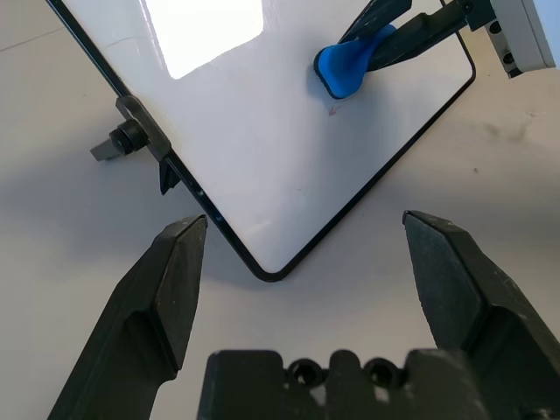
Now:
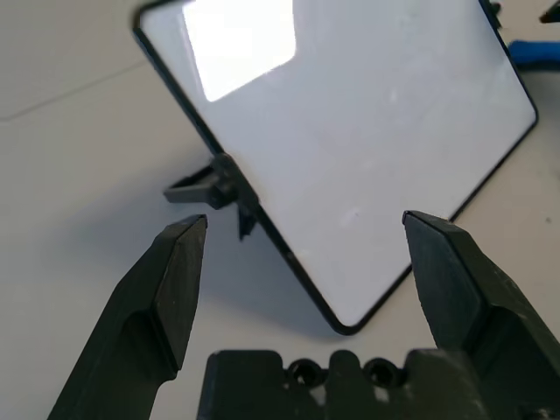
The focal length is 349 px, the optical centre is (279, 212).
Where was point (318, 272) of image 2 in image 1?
[240, 220]
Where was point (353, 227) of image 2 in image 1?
[277, 177]
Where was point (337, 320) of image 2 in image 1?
[260, 268]
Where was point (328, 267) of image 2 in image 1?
[250, 215]
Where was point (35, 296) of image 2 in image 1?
out of view
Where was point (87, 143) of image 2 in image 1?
[13, 100]
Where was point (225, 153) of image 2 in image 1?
[132, 96]
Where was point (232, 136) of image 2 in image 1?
[140, 79]
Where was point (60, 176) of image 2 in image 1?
out of view
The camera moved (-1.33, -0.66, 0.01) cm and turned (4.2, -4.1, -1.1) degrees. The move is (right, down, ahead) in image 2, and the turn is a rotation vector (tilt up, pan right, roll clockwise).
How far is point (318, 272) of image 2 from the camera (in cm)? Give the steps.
Same point in image 1: (240, 220)
Lens distortion: small
With the camera's turn undone = (240, 220) rotated by (-4.2, 4.1, 1.1) degrees = (265, 245)
Parallax in x = 265 - 318 = -53 px
Pixels from centre = 265 - 279 = -14 px
Depth = (focal length * move right - pixels from centre * move ahead) / parallax = (349 * (-1.33) - (-14) * 0.01) / (-53) = (-464.17 - (-0.14)) / (-53) = -464.03 / (-53) = 8.8 cm
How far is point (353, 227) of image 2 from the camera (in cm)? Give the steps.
Same point in image 1: (277, 177)
Lens distortion: small
With the camera's turn undone = (277, 177) rotated by (-4.2, 4.1, 1.1) degrees = (302, 203)
Parallax in x = 302 - 353 = -51 px
Pixels from centre = 302 - 279 = 23 px
Depth = (focal length * move right - pixels from centre * move ahead) / parallax = (349 * (-1.33) - 23 * 0.01) / (-51) = (-464.17 - 0.23) / (-51) = -464.4 / (-51) = 9.1 cm
